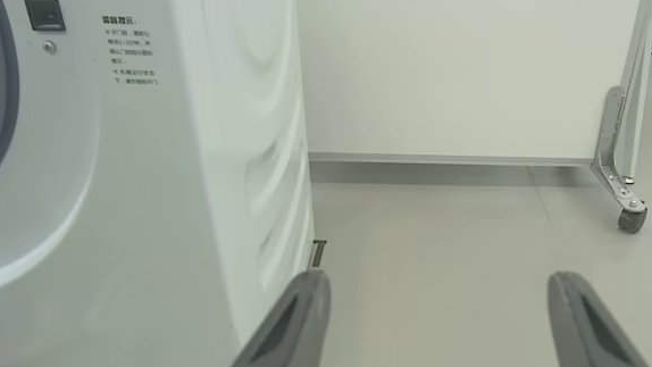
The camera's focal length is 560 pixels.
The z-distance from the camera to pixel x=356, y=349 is 73.8cm.
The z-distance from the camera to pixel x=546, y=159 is 108.2cm.
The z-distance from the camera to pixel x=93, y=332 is 51.5cm.
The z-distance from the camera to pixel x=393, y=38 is 101.4cm.
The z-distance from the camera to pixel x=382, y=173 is 123.5cm.
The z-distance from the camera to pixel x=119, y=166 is 44.5cm.
